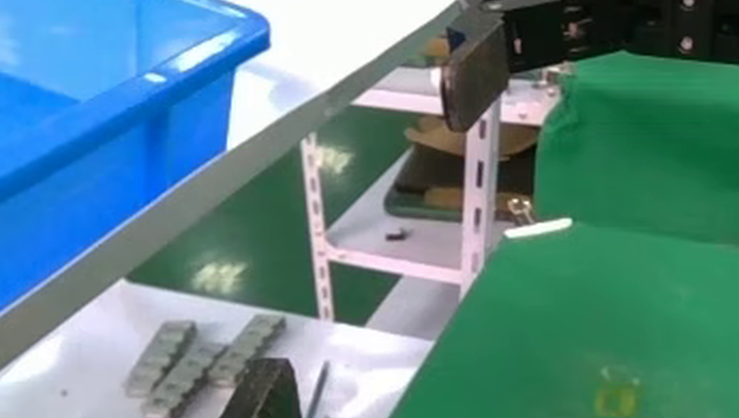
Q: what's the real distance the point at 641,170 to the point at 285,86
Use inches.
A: It comes to 38.2 inches.
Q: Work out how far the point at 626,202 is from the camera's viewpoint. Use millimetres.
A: 1410 millimetres from the camera.
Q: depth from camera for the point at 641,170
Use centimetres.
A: Estimated at 139.9 centimetres.
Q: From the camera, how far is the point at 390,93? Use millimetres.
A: That's 1652 millimetres.
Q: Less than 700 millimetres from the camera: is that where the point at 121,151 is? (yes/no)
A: yes
